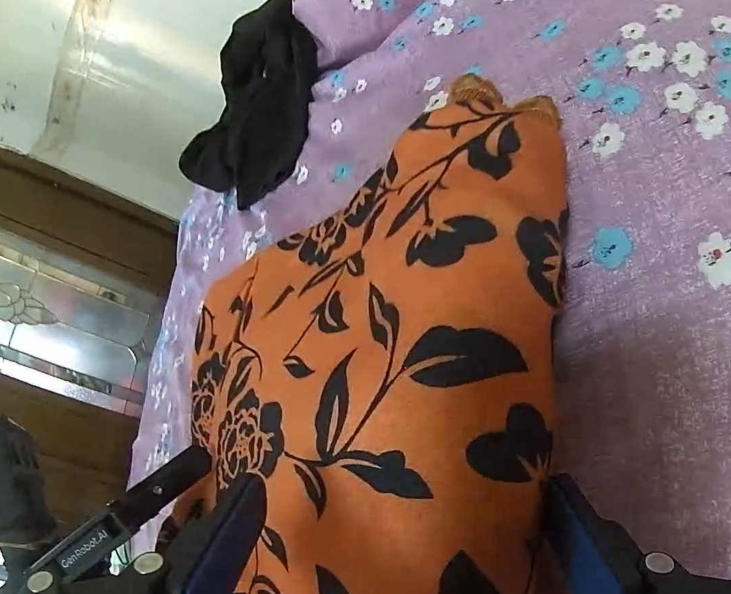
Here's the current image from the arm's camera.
whether the bed at (708, 358) is farther from the viewer than the point at (146, 526)
A. Yes
B. No
B.
distance the bed at (708, 358) and the point at (513, 397)
A. 69 mm
B. 144 mm
C. 299 mm
D. 621 mm
A.
Would the point at (683, 265) be more than 70 mm from the camera in this shot?
A. Yes
B. No
A.
